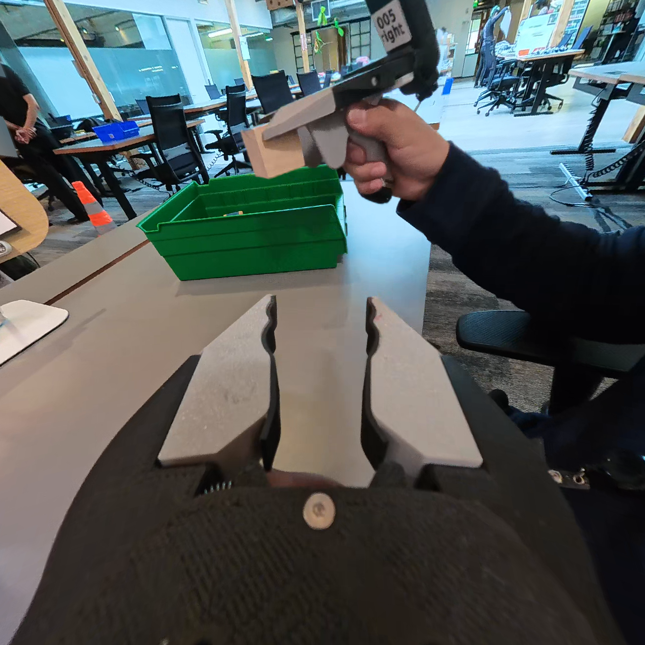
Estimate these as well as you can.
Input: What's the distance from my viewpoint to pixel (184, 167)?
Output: Looks like 2.798 m.
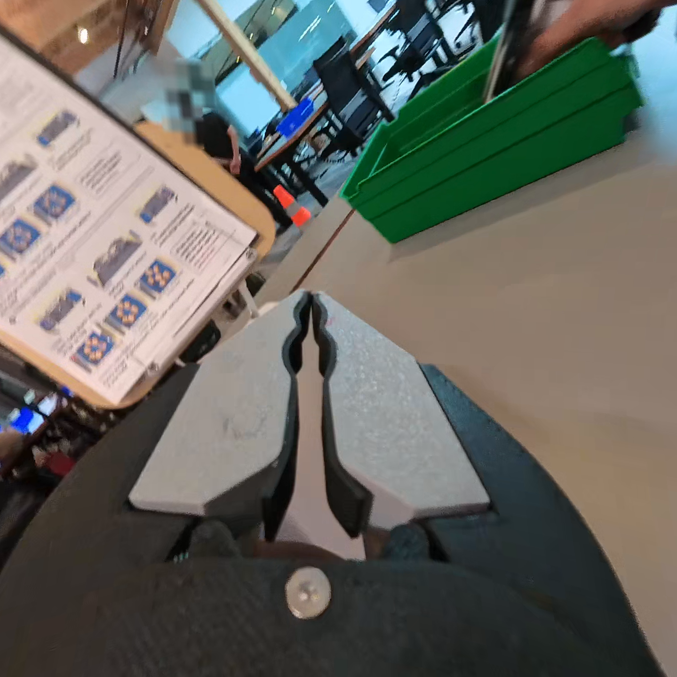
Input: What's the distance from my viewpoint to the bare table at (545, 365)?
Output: Looks like 0.268 m.
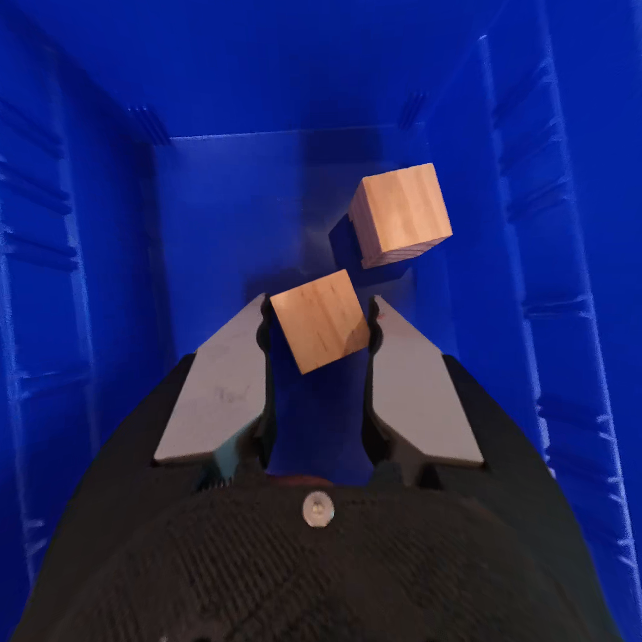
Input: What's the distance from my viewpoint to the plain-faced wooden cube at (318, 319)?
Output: Looks like 0.129 m.
